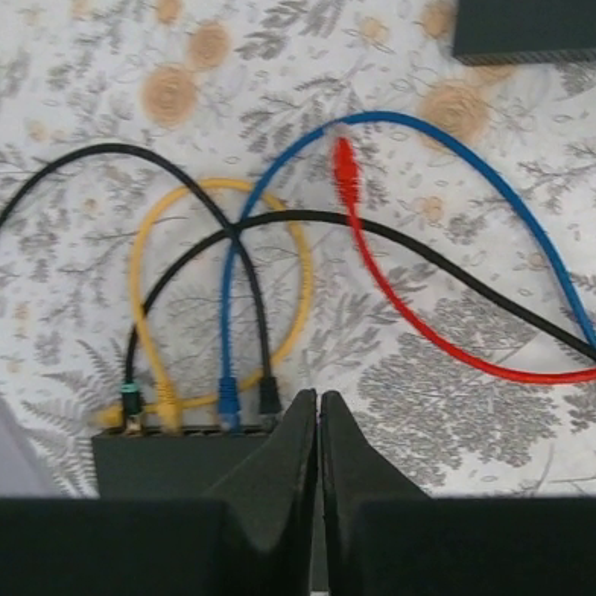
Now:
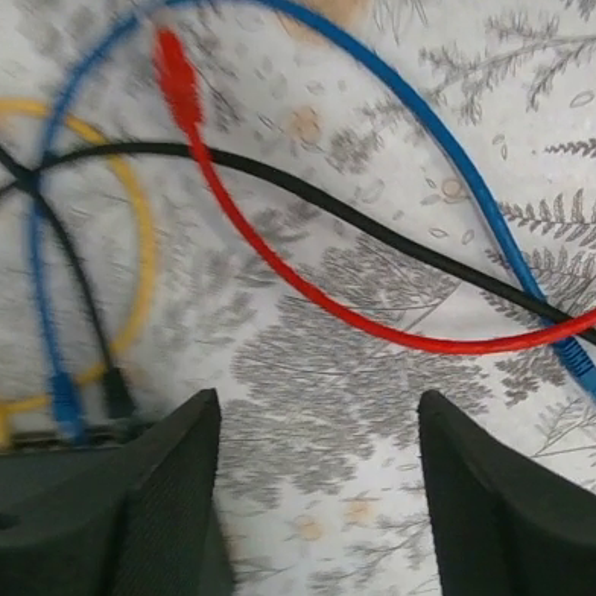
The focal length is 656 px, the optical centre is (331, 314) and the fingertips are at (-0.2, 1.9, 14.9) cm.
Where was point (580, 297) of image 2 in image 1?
out of view
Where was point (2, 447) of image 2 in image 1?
[175, 431]
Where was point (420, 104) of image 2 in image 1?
[516, 198]
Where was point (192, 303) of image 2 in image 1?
[333, 333]
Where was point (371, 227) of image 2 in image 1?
[474, 283]
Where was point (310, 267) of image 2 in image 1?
[426, 311]
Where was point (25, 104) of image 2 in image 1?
[235, 183]
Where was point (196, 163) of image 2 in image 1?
[351, 229]
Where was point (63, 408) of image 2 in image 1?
[227, 403]
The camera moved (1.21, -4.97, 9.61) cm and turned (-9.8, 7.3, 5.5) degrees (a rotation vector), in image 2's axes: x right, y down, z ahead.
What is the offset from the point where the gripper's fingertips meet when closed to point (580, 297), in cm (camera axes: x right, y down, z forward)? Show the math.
Same point in image 1: out of view, so can't triangulate
Estimated depth: about 27.2 cm
Right of the camera = (x - centre x) * depth / focal length = (580 - 331) * 27.2 / 656 = 10.3 cm
Down from the camera = (y - centre y) * depth / focal length = (297 - 314) * 27.2 / 656 = -0.7 cm
Offset = (right, down, depth) - fingertips = (10.3, -0.7, 27.2) - (-0.2, 1.9, 14.9) = (10.5, -2.6, 12.3) cm
Between the fingers? no
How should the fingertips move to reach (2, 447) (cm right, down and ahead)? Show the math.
Same point in image 1: (175, 431)
Lens distortion: small
Without the rotation = (175, 431) rotated by (9.8, -7.3, -5.5) degrees = (94, 339)
Disparity in y = 339 - 447 = -108 px
Pixels from centre = 339 - 314 = 25 px
Depth = (focal length * move down - pixels from centre * move ahead) / disparity = (656 * (-4.97) - 25 * 9.61) / (-108) = (-3260.32 - 240.25) / (-108) = -3500.57 / (-108) = 32.4 cm
Right of the camera: about -16.4 cm
Down from the camera: about 6.7 cm
Offset = (right, down, depth) - fingertips = (-16.4, 6.7, 32.4) - (-0.2, 1.9, 14.9) = (-16.2, 4.8, 17.5) cm
Between the fingers? no
